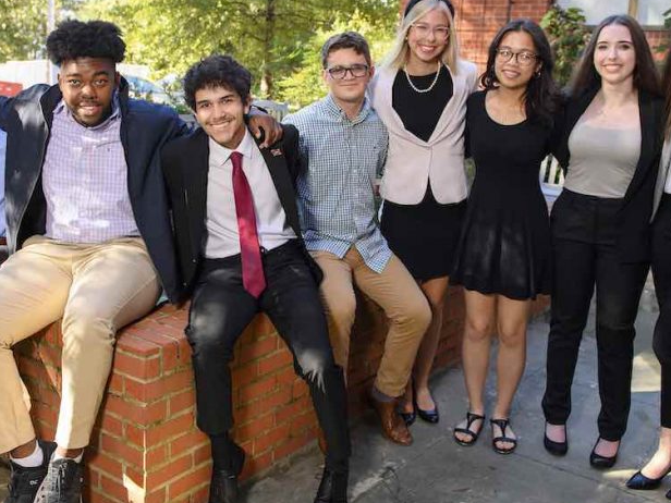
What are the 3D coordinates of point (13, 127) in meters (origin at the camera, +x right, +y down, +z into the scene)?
(-1.37, -0.53, 3.37)

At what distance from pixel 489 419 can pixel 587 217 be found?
121 centimetres

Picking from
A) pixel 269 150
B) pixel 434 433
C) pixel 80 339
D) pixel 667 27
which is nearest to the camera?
pixel 80 339

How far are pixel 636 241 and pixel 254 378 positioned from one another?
1659 millimetres

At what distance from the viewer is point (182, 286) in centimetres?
324

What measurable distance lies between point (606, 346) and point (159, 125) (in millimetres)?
2141

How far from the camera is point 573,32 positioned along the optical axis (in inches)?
358

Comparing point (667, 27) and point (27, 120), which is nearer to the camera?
point (27, 120)

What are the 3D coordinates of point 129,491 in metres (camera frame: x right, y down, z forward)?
(-0.75, 0.87, 2.92)

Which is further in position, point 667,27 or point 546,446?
point 667,27

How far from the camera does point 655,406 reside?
438 centimetres

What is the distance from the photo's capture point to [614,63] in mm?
3311

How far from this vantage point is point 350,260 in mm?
3585

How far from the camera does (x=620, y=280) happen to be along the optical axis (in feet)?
11.3

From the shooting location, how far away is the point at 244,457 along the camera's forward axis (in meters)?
3.23

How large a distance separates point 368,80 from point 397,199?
0.55 meters

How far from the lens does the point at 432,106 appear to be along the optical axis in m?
3.63

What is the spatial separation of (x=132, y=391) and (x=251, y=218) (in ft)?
2.73

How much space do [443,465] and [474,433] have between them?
0.30m

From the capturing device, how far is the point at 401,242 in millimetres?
3747

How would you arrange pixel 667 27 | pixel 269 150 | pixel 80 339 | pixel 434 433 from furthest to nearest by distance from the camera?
pixel 667 27 > pixel 434 433 > pixel 269 150 > pixel 80 339

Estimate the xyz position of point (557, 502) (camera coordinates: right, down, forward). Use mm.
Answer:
(892, 1012, 3335)
